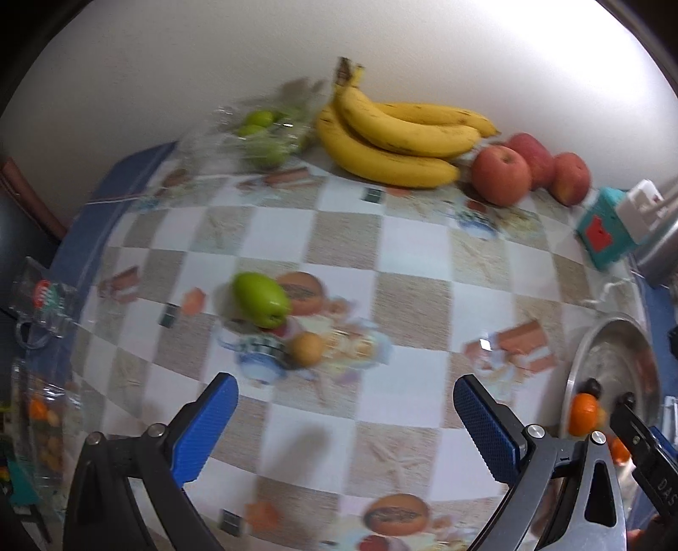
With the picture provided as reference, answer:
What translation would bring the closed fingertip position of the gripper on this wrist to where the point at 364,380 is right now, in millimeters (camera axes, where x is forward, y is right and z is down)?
(59, 16, 27)

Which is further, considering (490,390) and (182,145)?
(182,145)

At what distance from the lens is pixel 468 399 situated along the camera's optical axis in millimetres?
94

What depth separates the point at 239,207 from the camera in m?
0.261

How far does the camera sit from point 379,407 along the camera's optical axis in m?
0.181

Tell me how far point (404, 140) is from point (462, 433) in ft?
0.888

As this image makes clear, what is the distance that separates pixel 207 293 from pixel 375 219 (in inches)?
6.97

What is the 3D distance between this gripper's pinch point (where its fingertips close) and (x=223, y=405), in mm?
63

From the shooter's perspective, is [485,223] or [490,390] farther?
[485,223]

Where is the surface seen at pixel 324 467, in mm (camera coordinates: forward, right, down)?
(163, -14, 125)

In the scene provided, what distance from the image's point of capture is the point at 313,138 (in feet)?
0.955

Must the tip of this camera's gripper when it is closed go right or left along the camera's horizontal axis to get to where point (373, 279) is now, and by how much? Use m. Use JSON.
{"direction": "right", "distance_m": 0.025}

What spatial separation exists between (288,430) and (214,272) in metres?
0.161

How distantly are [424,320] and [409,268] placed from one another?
0.047 metres

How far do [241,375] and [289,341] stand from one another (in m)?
0.050

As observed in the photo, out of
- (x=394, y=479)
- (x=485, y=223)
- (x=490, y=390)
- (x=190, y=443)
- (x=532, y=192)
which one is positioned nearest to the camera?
(x=190, y=443)

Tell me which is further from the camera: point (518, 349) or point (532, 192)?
point (532, 192)

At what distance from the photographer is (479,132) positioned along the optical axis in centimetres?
22.1

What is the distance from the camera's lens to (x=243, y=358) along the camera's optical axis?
0.200 m

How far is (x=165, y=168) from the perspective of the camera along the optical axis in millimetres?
324

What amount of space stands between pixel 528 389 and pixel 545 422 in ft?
0.130

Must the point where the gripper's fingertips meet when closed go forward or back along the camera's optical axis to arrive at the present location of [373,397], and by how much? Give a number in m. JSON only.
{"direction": "forward", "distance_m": 0.053}

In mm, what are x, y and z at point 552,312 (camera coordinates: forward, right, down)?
(197, 208, 14)

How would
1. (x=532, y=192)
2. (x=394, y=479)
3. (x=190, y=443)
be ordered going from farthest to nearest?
1. (x=532, y=192)
2. (x=394, y=479)
3. (x=190, y=443)

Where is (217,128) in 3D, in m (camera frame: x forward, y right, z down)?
(0.308, -0.197, -0.266)

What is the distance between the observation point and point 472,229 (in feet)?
0.775

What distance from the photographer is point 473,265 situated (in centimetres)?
22.0
